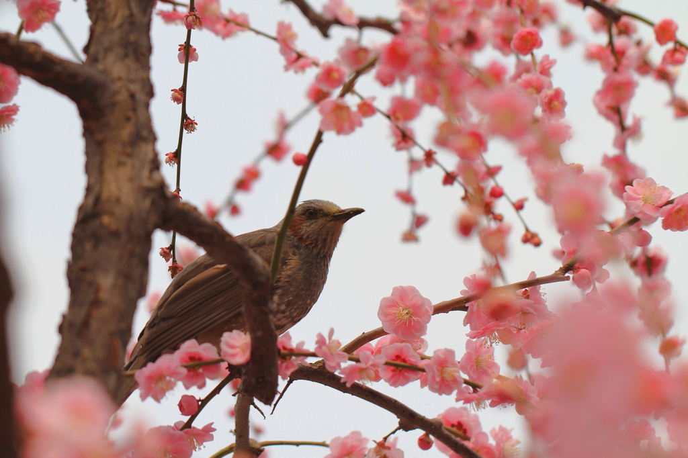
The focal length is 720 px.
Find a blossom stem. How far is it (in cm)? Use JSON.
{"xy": [268, 444], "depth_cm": 45.1}
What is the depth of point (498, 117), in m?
0.328
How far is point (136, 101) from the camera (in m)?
0.358
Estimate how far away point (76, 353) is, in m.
0.312
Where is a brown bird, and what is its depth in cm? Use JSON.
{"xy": [222, 293], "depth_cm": 55.2}
